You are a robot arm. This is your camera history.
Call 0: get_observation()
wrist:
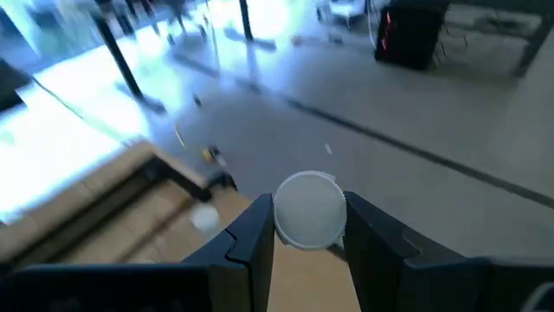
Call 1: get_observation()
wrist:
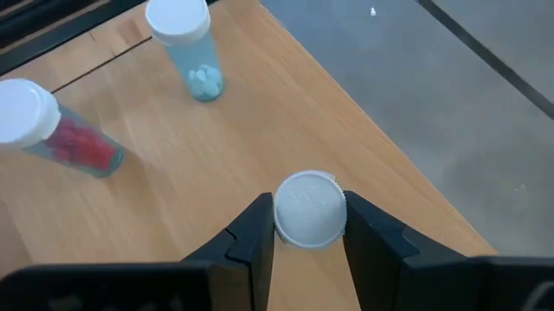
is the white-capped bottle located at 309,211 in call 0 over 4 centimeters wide Nope
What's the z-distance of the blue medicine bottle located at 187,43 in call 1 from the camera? ~11.1 centimeters
